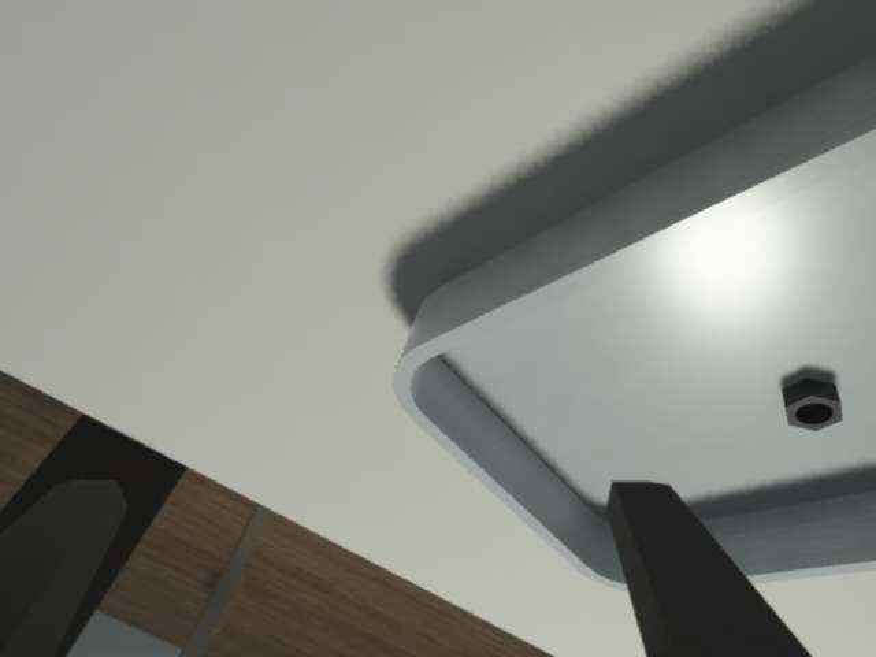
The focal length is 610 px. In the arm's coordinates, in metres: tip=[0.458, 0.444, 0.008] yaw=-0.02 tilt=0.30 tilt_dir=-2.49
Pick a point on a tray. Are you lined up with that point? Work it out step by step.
Tray: pixel (680, 348)
Where the gripper would land: (487, 168)
Offset right in the picture ≈ 0.057 m
Offset up in the picture ≈ -0.046 m
Picture right, in the arm's axes = (cos(yaw), sin(yaw)) = (cos(-0.02), sin(-0.02)) = (1.000, -0.020)
Picture up, in the arm's axes = (-sin(yaw), cos(yaw)) = (0.020, 1.000)
Move = offset right × picture right + offset up × picture up = 0.057 × (1.000, -0.020) + (-0.046) × (0.020, 1.000) = (0.056, -0.047) m
Target = tip + move = (0.458, 0.444) + (0.056, -0.047) = (0.514, 0.397) m
Length of the move = √(0.056² + (-0.047)²) = 0.073 m
Lined up (within 0.02 m)? 0.073 ≥ 0.02, so no
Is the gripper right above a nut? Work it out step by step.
Nut: pixel (812, 412)
Where the gripper would land: (487, 168)
Offset right in the picture ≈ 0.096 m
Offset up in the picture ≈ -0.060 m
Picture right, in the arm's axes = (cos(yaw), sin(yaw)) = (cos(-0.02), sin(-0.02)) = (1.000, -0.020)
Picture up, in the arm's axes = (-sin(yaw), cos(yaw)) = (0.020, 1.000)
Move = offset right × picture right + offset up × picture up = 0.096 × (1.000, -0.020) + (-0.060) × (0.020, 1.000) = (0.095, -0.062) m
Target = tip + move = (0.458, 0.444) + (0.095, -0.062) = (0.553, 0.382) m
Length of the move = √(0.095² + (-0.062)²) = 0.113 m
Lined up (within 0.02 m)? 0.113 ≥ 0.02, so no
